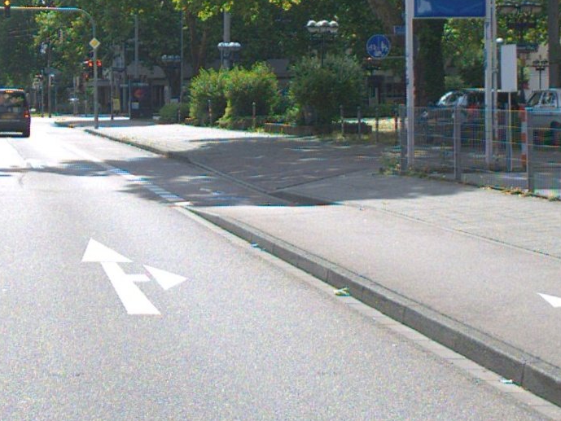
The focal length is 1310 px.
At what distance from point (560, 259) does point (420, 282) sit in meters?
1.54

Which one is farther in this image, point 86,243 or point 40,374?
point 86,243

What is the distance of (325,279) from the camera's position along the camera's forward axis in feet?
37.3

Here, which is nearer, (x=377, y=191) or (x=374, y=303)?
(x=374, y=303)

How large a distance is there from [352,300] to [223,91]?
4876cm

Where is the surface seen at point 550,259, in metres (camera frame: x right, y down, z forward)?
(2.23, 0.37, 11.27)

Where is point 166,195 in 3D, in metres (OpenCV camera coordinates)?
(-1.75, -0.22, 20.21)

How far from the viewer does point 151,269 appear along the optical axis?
38.0 feet

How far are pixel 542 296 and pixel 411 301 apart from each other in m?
0.91

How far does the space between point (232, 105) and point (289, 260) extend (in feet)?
135

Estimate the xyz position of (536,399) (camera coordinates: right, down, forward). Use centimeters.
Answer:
(135, 94, 721)

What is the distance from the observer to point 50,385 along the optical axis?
7084 mm

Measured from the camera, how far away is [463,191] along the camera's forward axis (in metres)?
17.6

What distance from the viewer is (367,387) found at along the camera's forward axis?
722 centimetres

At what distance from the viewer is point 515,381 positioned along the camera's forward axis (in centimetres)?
752

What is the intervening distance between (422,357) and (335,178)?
1415cm

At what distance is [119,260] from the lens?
12248 millimetres

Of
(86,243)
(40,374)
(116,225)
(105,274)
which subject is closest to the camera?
(40,374)

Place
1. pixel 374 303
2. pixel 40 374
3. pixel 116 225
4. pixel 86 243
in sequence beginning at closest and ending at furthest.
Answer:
pixel 40 374 < pixel 374 303 < pixel 86 243 < pixel 116 225

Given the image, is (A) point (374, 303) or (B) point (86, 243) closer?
(A) point (374, 303)

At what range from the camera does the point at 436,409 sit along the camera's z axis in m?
6.79

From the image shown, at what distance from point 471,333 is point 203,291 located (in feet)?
9.51

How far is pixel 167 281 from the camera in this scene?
36.1ft
